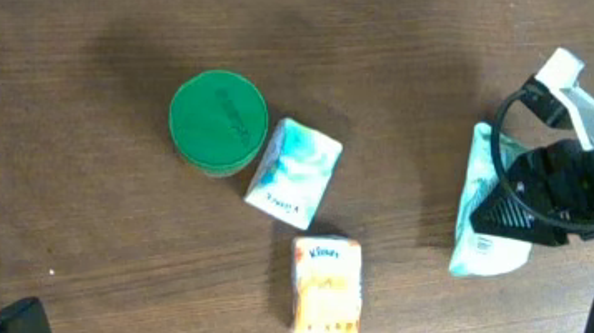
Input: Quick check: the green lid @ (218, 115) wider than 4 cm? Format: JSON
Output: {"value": true}
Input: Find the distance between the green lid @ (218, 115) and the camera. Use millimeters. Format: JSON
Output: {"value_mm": 363}
